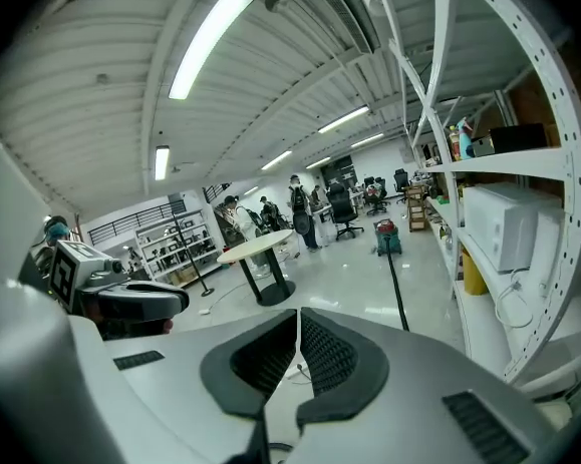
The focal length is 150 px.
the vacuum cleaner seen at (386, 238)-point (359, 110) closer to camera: the vacuum cleaner seen at (386, 238)
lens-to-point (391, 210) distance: 4.09 meters
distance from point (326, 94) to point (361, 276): 3.26 meters
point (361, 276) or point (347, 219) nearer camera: point (361, 276)
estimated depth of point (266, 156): 4.73 meters
